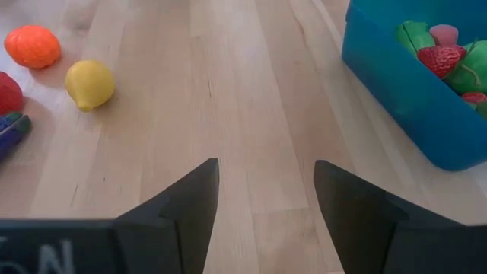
For a straight-on approach to the strawberry at x=440, y=57, what lateral and vertical repositioning does the gripper need first? No need to be exact. -> Right: 0.17 m; up: 0.04 m
The blue tupperware at x=444, y=125 is on the left or the right of the end effector? -> Right
What is the projected distance from the fingertips to the strawberry at x=440, y=57 along the approach direction? No need to be exact. -> 0.13 m
